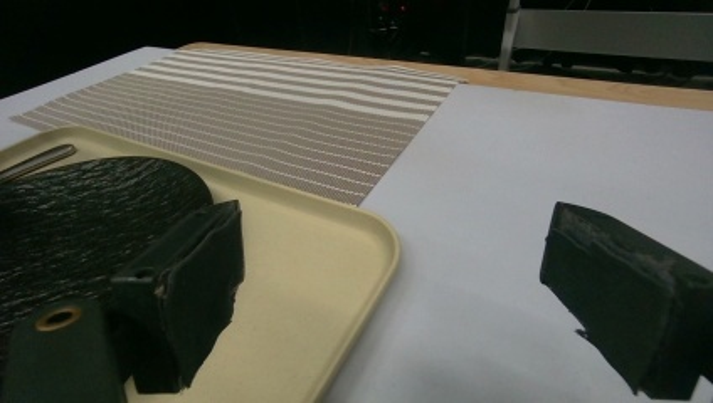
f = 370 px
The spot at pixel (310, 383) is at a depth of 15cm.
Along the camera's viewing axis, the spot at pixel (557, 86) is 39cm out.
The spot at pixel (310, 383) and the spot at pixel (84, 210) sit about 20cm from each other.
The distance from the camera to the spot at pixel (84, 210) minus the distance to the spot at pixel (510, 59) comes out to -129cm.
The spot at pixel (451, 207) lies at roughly 24cm from the camera.
